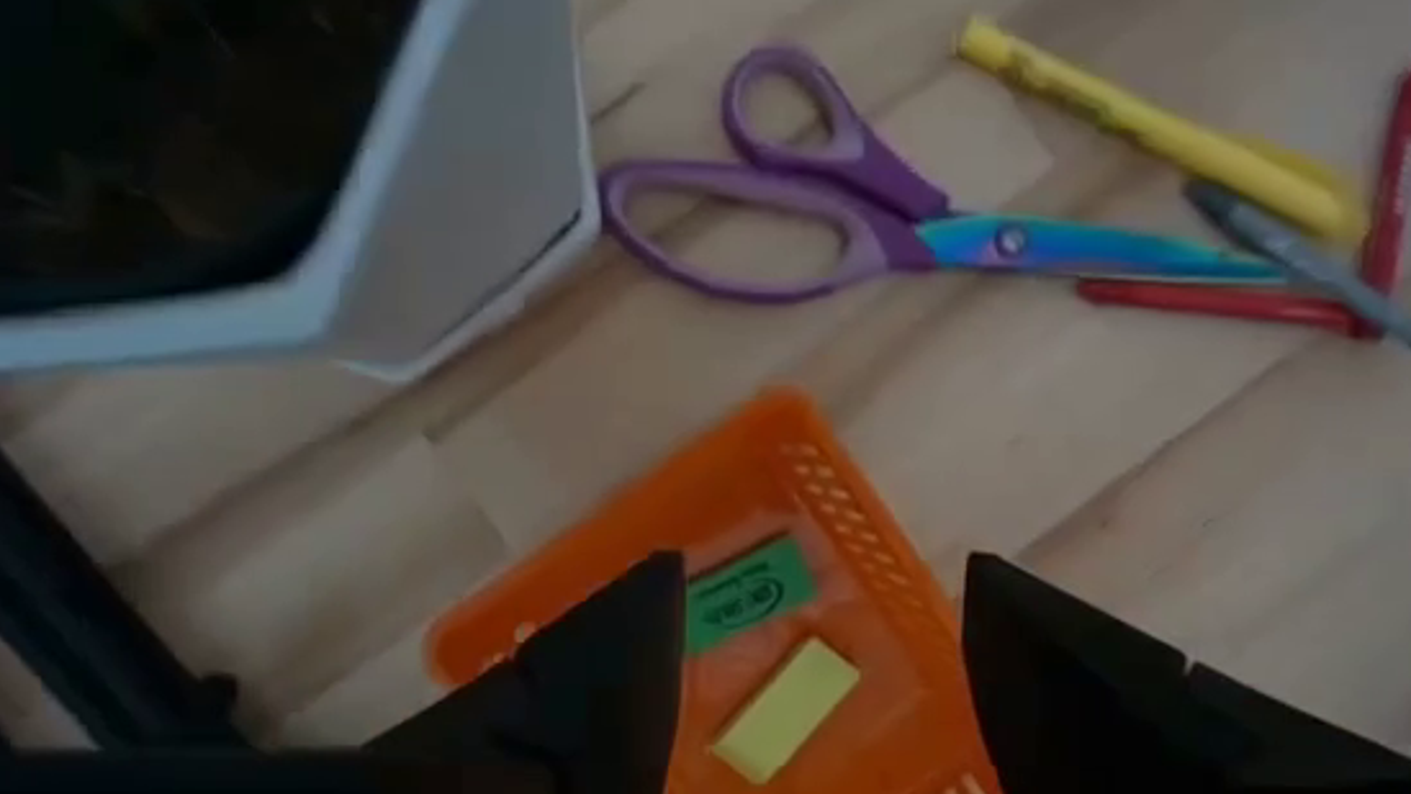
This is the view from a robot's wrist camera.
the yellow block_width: 22 mm
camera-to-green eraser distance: 252 mm
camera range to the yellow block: 256 mm
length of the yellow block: 48 mm
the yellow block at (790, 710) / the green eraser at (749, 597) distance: 38 mm
